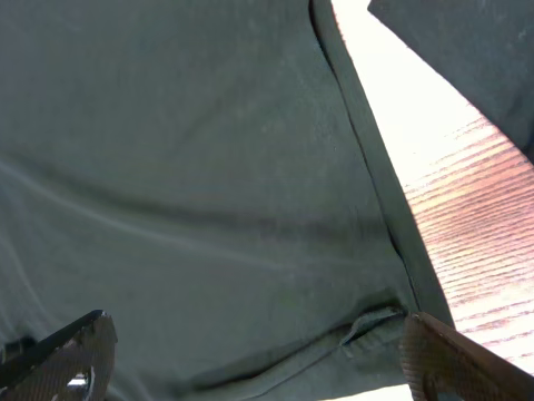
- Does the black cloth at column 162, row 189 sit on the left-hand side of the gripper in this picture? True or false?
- True.
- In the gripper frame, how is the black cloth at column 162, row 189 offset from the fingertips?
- Left 74 mm, then down 39 mm, then forward 185 mm.
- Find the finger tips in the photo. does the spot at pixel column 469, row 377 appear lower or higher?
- Lower.
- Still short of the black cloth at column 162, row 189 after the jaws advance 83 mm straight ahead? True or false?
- True.
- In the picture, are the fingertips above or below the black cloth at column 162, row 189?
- Below.
